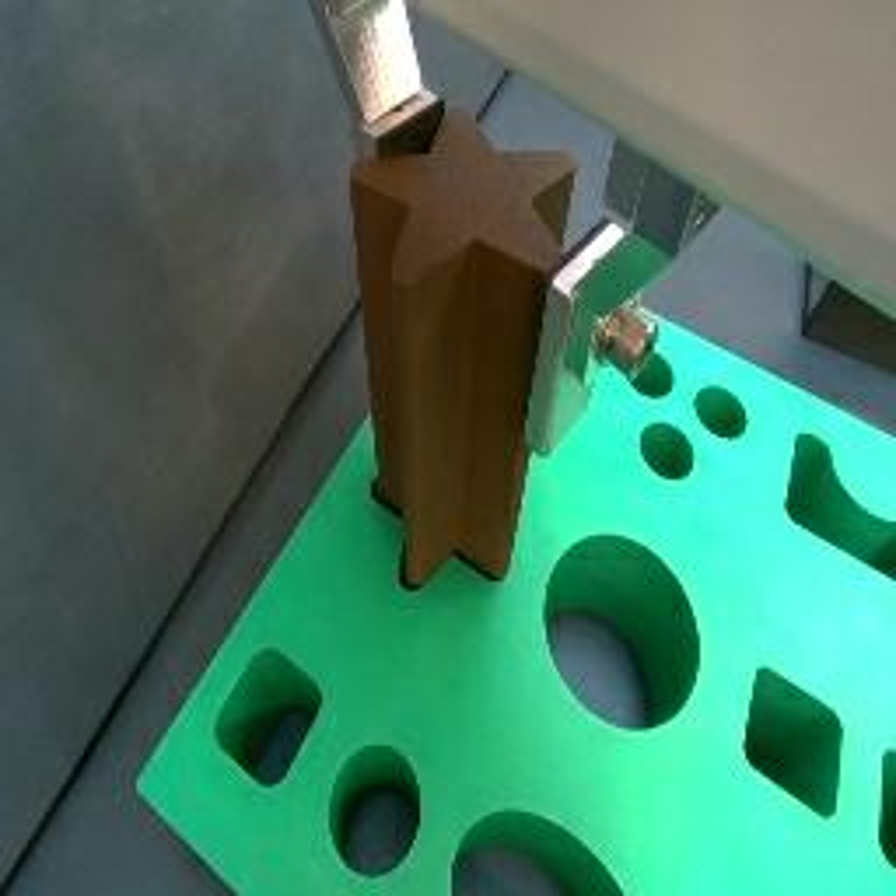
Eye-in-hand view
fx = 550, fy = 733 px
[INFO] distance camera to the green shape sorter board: 8.2 in
